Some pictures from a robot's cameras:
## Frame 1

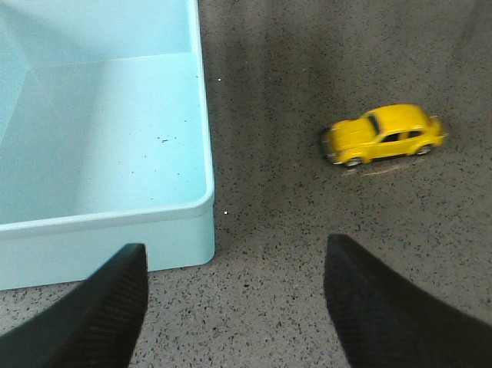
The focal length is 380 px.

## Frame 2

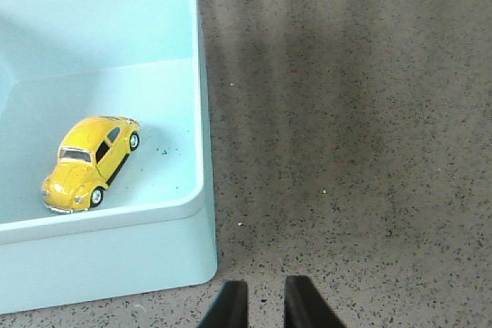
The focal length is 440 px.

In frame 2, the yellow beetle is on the left.
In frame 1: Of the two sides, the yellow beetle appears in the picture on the right.
